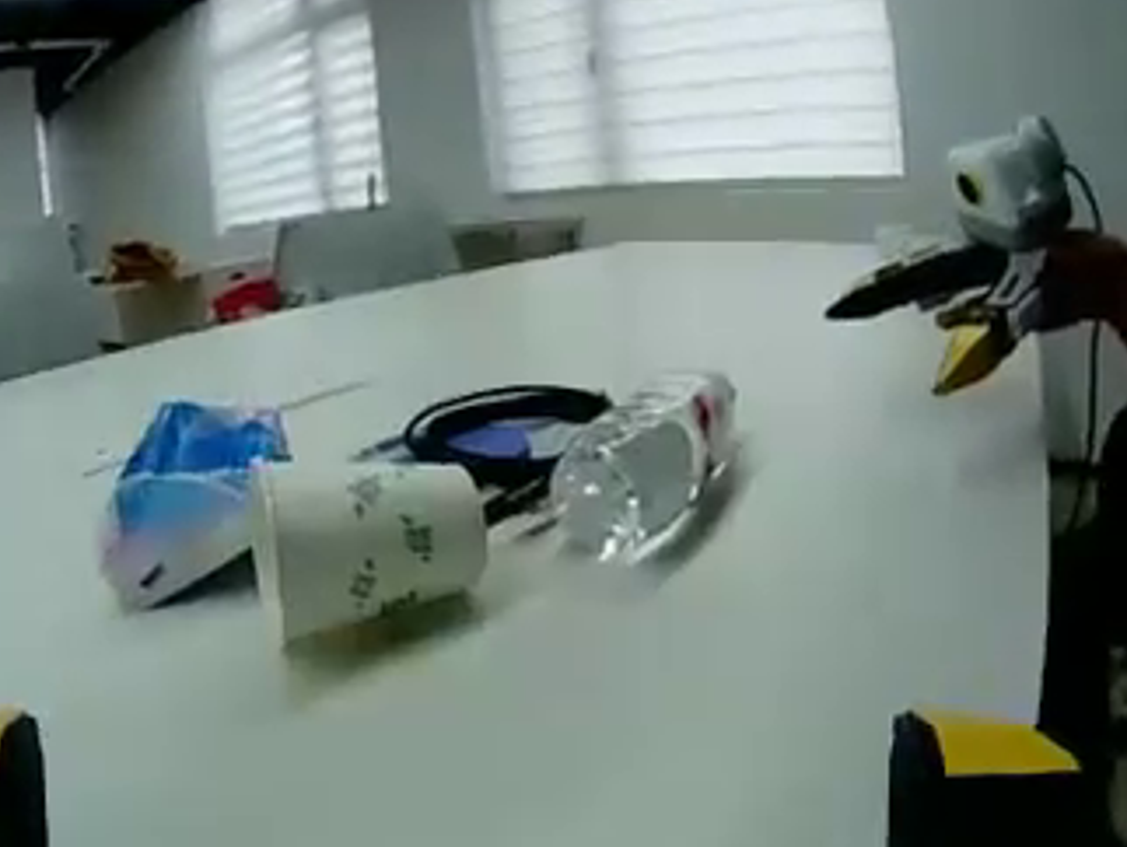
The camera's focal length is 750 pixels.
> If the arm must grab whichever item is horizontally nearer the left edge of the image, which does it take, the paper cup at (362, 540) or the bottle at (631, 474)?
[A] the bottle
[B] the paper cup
B
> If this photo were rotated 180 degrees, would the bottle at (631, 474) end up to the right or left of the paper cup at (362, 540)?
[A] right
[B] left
B
